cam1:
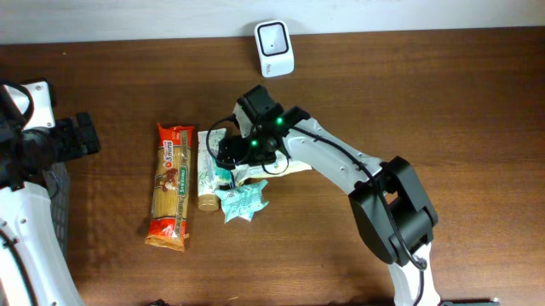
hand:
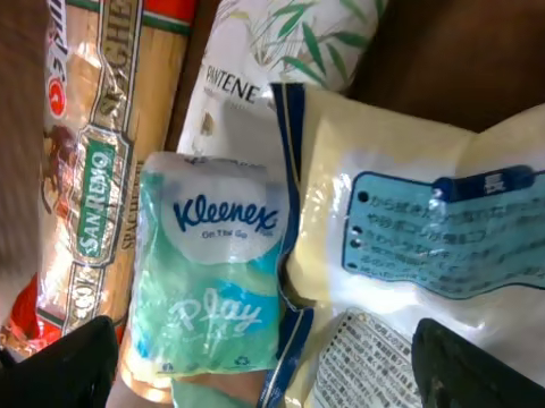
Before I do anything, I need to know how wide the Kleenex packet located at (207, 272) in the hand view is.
~0.044 m.

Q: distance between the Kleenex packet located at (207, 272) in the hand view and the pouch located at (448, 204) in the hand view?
~0.067 m.

